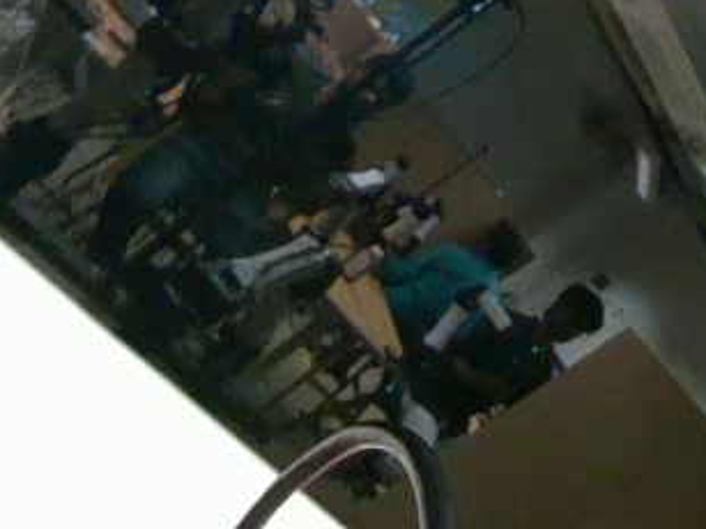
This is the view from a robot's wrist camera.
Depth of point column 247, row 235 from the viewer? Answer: Its depth is about 99.4 in.
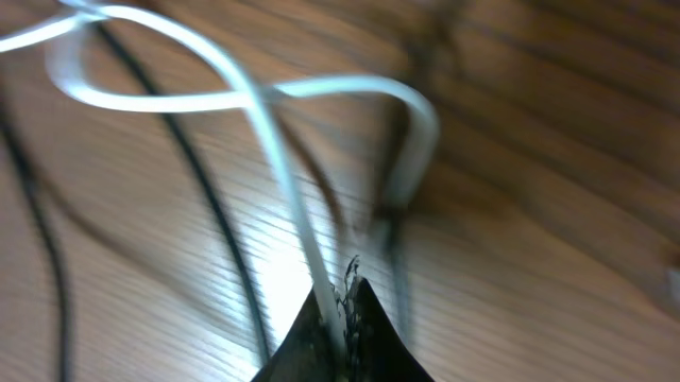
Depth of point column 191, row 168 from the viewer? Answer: Its depth is about 5.0 in.
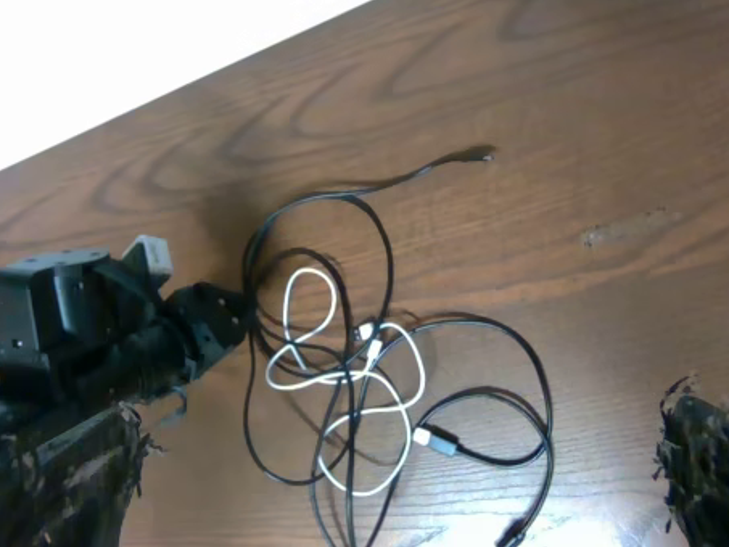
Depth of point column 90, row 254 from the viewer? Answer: Its depth is about 14.5 in.
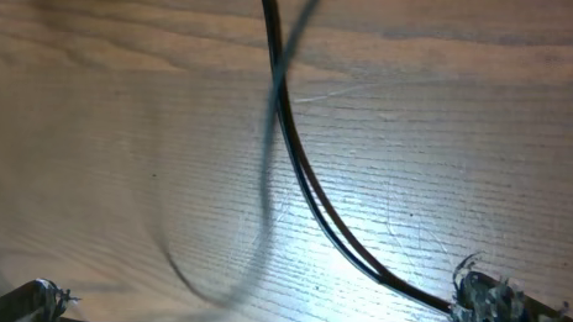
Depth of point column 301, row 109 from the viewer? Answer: Its depth is about 8.9 in.
